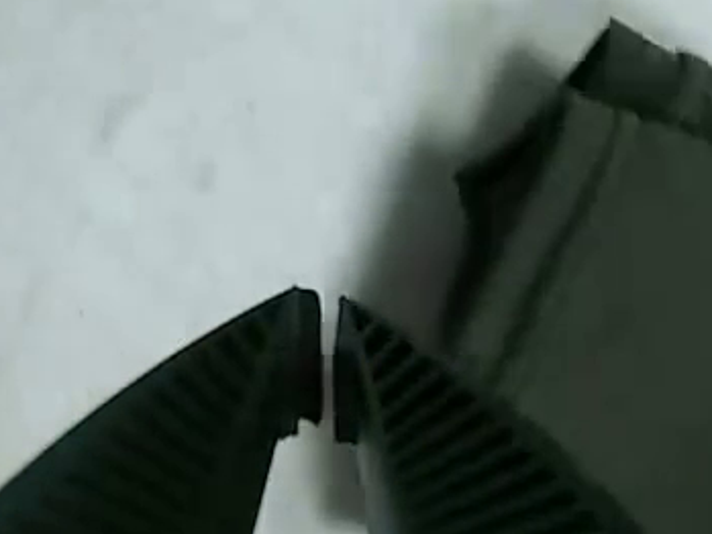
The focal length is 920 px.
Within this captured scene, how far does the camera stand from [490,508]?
0.09 meters

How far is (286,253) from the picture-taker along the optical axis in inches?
9.47

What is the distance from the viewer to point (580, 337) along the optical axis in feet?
0.69

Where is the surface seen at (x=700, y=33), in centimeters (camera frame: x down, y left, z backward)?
(-6.2, -9.2, -24.1)

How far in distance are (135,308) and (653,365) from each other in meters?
0.13

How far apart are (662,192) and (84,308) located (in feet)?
0.47

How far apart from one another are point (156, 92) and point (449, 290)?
3.50 inches

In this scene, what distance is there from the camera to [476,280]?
21.2 cm

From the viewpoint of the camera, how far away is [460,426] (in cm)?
10.7

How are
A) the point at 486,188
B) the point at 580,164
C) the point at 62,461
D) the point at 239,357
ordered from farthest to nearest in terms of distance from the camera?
the point at 486,188, the point at 580,164, the point at 239,357, the point at 62,461

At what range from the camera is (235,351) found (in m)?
0.12

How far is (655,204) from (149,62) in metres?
0.12

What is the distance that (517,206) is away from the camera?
203 mm

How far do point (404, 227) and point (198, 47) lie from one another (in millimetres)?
70

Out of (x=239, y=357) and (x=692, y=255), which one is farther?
(x=692, y=255)

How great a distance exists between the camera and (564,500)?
9.5 centimetres

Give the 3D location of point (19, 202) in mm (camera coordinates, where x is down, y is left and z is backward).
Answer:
(-16, 83, -229)

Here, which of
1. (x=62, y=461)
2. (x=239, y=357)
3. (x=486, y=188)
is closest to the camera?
(x=62, y=461)

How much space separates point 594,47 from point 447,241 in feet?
0.21

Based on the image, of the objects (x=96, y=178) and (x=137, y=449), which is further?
(x=96, y=178)

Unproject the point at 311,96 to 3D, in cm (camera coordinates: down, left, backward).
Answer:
(-4.3, 1.1, -23.1)

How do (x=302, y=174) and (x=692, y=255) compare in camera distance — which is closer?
(x=692, y=255)

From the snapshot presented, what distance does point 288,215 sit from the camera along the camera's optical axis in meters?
0.24
